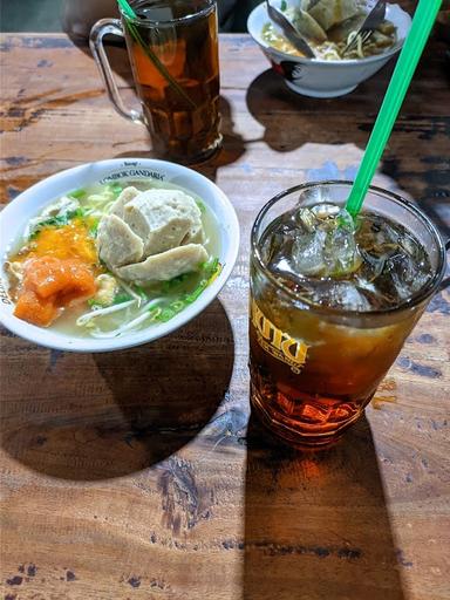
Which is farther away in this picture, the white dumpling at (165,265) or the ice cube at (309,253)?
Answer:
white dumpling
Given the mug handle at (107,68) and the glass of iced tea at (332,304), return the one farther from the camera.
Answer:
mug handle
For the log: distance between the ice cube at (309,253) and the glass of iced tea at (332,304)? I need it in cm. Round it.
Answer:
3
